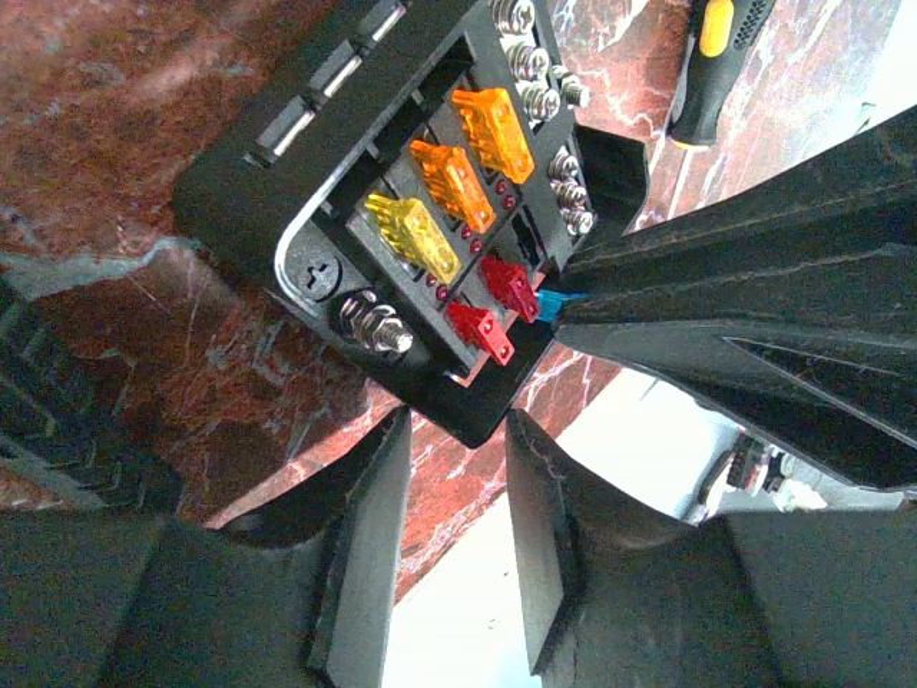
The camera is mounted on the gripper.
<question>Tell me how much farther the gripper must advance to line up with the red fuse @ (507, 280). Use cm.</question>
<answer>0.7 cm</answer>
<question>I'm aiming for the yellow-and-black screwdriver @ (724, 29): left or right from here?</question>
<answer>right</answer>
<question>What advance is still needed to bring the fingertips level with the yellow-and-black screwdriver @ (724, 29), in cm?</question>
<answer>12.3 cm</answer>
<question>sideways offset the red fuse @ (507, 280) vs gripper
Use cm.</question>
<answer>right: 1.7 cm</answer>
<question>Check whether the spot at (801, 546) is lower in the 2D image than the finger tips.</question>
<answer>yes</answer>
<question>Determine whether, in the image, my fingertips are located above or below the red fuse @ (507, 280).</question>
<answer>below</answer>
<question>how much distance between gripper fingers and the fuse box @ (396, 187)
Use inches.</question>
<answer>2.8 in</answer>
